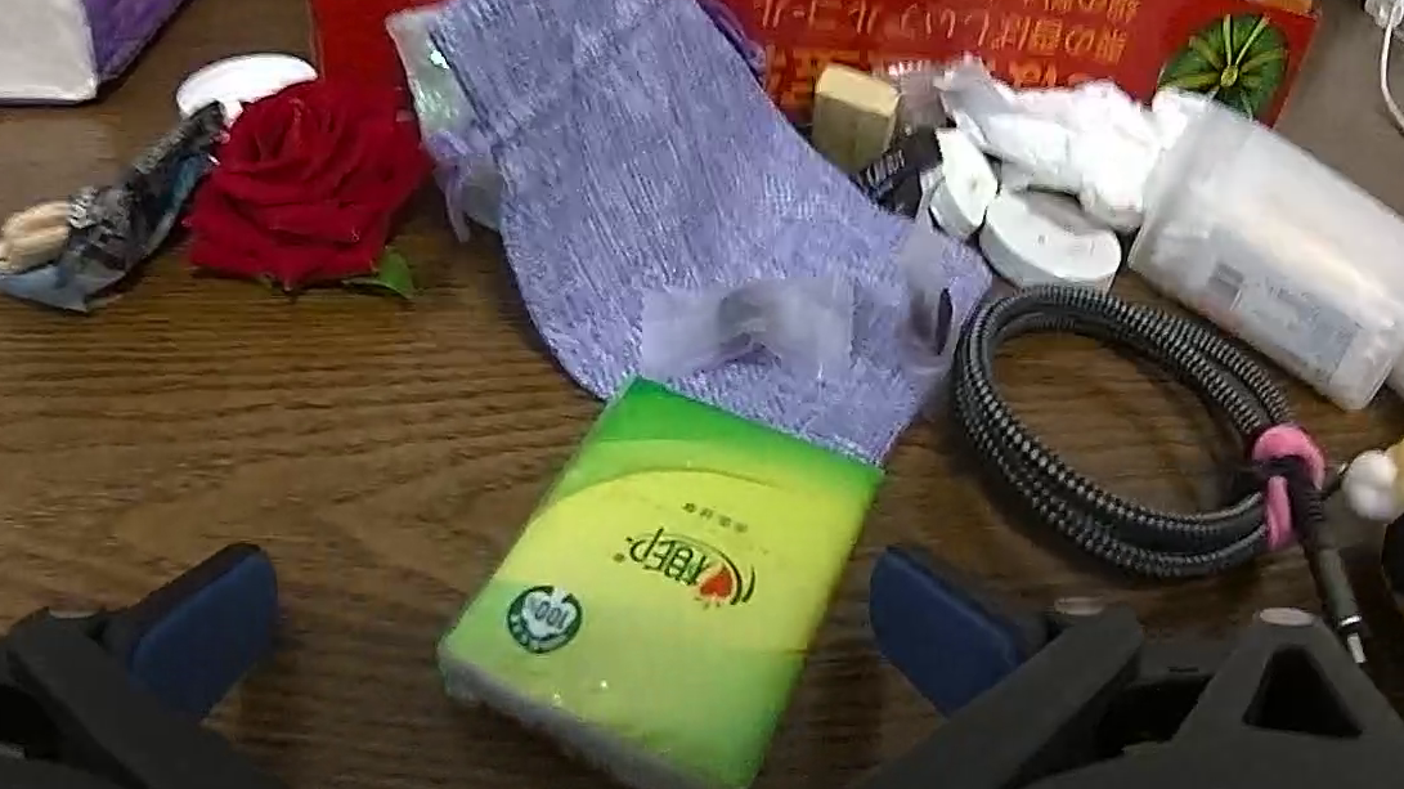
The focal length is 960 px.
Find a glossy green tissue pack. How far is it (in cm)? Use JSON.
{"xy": [662, 600], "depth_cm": 13.6}
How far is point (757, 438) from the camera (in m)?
0.160
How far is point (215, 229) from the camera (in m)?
0.202
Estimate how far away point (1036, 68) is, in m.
0.254
